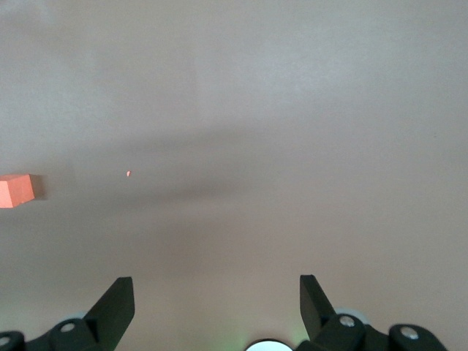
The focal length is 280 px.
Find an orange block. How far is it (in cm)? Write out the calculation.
Location: (17, 191)
Opposite edges: (17, 174), (17, 205)
Apparent size = 205 - 174 = 31 px
Physical size: about 6.9 cm
Distance from the camera = focal length * physical size / apparent size = 280 * 6.9 / 31 = 62.3 cm
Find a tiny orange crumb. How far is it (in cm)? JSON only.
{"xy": [129, 173], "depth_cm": 63.1}
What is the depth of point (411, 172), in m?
0.588
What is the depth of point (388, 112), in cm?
56.0
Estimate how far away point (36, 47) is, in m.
0.572
